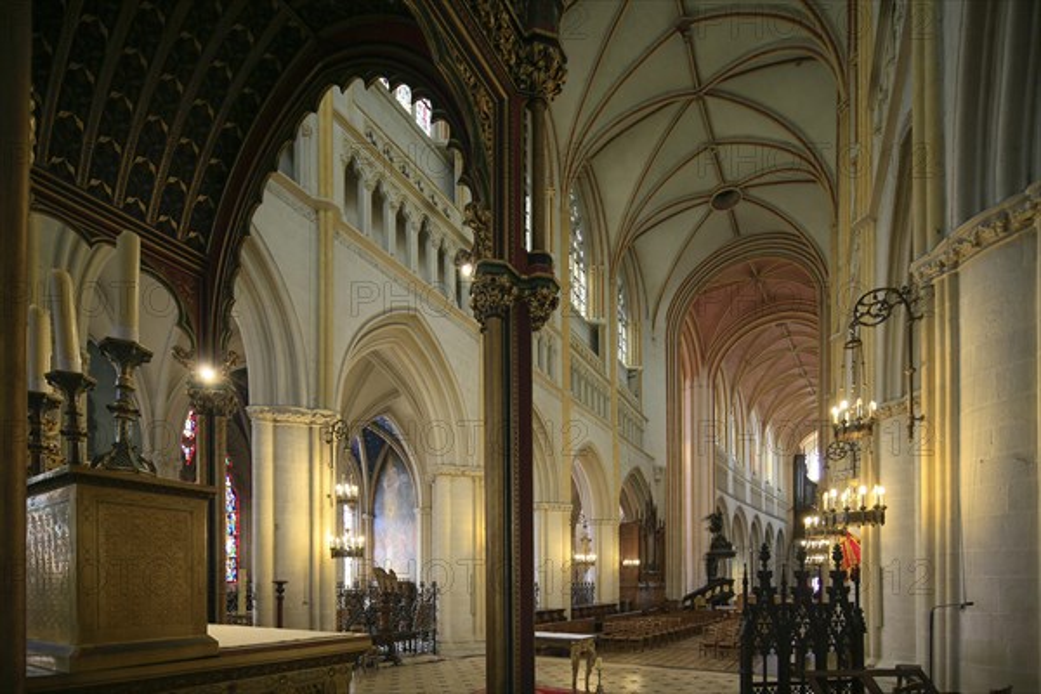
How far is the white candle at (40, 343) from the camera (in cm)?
433.2
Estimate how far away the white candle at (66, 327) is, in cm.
351.6
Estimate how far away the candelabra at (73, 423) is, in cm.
354.7
